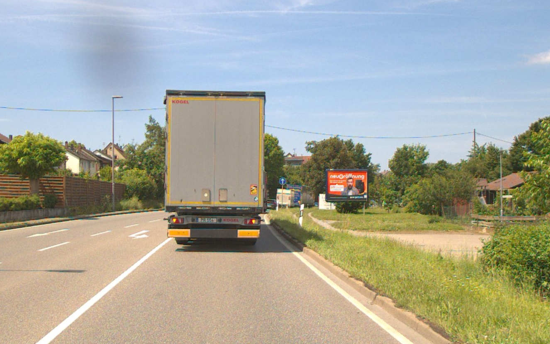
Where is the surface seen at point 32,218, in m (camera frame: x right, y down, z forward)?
(-11.98, 2.17, 32.30)

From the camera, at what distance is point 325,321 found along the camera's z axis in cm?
806

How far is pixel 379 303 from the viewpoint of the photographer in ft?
30.6

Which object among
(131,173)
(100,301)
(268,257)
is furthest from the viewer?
(131,173)

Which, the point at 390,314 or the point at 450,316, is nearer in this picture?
the point at 450,316

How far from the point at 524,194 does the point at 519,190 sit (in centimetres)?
21

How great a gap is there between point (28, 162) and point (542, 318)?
3072cm

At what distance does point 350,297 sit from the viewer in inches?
394

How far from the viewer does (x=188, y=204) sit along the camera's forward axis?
1679cm

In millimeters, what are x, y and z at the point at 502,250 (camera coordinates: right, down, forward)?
(4702, 1560, 14143)

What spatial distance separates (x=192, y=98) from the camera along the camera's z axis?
55.2 feet

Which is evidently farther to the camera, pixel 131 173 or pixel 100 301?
pixel 131 173

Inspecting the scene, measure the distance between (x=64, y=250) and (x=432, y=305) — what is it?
11465 mm

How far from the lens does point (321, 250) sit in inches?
613

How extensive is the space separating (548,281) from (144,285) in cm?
692

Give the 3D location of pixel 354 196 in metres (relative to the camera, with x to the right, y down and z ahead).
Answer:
(7.22, 2.14, 61.25)

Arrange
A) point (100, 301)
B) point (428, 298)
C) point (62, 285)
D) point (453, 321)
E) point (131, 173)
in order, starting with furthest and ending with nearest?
point (131, 173)
point (62, 285)
point (100, 301)
point (428, 298)
point (453, 321)

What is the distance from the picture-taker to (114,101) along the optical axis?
49055mm

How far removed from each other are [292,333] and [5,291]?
5105 mm

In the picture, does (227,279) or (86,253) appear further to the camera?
(86,253)

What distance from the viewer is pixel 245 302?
9255 millimetres

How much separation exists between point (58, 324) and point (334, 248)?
935 centimetres

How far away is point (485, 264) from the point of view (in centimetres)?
1325
